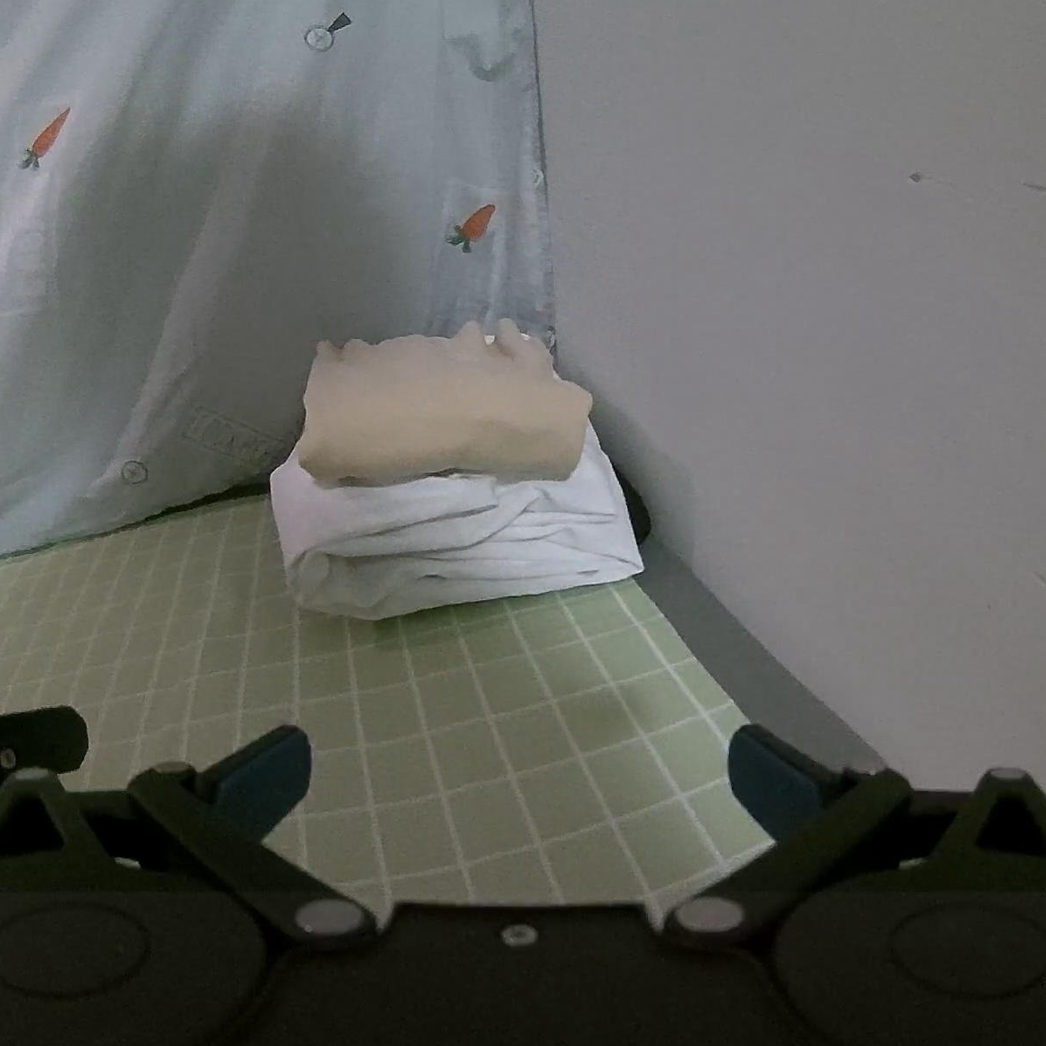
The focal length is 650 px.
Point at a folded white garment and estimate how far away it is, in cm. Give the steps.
Pixel: (459, 541)
Edge pixels: (280, 544), (627, 506)
Apparent size = sqrt((627 - 280)**2 + (544 - 506)**2) = 349 px
True size ~ 22.4 cm
Depth = focal length * true size / apparent size = 650 * 22.4 / 349 = 41.7 cm
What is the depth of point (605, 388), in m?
0.532
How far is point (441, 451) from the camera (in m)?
0.380
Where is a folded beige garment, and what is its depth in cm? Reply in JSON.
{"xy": [440, 409], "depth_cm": 40.8}
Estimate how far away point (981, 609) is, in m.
0.211
